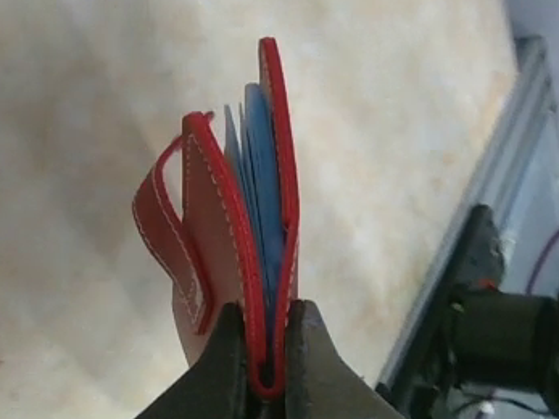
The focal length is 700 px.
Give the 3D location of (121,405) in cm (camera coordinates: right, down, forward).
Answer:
(-5.5, 6.8, 23.9)

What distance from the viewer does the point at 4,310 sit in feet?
0.66

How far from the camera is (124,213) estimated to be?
239 millimetres

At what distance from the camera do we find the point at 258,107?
148 mm

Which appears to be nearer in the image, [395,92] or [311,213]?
[311,213]

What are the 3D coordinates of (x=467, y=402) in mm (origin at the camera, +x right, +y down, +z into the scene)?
(129, 132, 475)

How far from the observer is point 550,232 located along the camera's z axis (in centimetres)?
66.8

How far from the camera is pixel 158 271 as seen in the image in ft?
0.82

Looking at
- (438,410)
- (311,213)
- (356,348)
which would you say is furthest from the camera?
(438,410)

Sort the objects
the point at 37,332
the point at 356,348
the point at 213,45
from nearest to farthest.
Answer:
the point at 37,332 → the point at 213,45 → the point at 356,348

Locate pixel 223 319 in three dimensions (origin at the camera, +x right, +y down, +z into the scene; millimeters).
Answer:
(-11, 21, 130)

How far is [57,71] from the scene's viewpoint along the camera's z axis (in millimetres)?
215

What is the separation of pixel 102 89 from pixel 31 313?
0.249 ft

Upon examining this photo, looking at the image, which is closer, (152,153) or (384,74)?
(152,153)

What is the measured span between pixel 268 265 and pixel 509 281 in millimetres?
483

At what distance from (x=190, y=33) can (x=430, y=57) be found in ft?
0.73

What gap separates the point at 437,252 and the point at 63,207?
0.30m

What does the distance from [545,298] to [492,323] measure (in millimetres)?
35

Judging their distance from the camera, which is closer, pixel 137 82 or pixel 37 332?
pixel 37 332

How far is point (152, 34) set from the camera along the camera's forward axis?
248 mm

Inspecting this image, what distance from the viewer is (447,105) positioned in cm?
46.9

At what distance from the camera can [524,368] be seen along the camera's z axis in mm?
409

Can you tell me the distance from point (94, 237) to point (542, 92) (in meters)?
0.52
